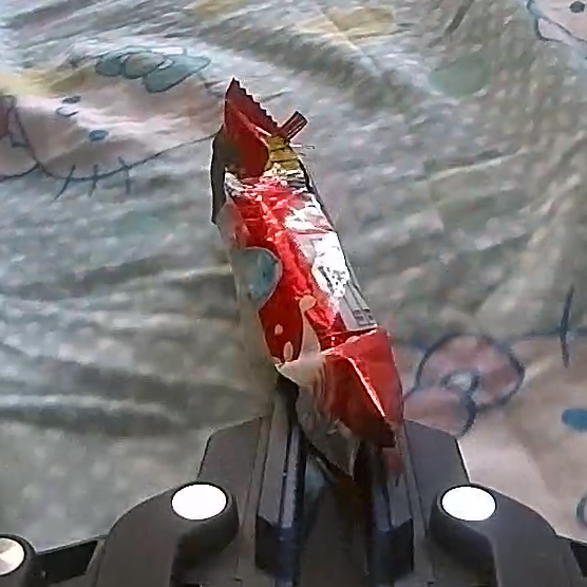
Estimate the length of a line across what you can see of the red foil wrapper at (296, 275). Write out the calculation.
Physical span ≈ 2.0 cm
Edges: (243, 296), (345, 257)
Span in the image = √((345 - 243)² + (296 - 257)²) = 109 px
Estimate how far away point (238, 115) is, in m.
0.153
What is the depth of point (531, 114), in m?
0.176
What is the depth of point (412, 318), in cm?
13.8
